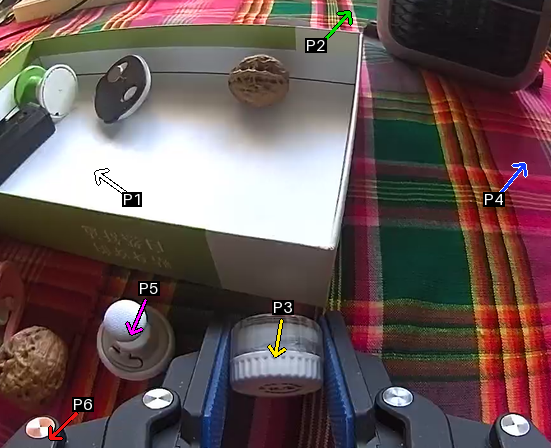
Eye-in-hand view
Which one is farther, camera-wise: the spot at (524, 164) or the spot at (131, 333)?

The spot at (524, 164).

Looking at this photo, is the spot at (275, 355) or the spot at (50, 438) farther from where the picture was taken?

The spot at (275, 355).

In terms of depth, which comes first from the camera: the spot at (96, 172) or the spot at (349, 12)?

The spot at (96, 172).

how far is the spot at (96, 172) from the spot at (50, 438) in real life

14.7 cm.

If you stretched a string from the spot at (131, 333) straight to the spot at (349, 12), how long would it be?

32.1 cm.

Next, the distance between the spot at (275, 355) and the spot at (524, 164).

17.0 cm.

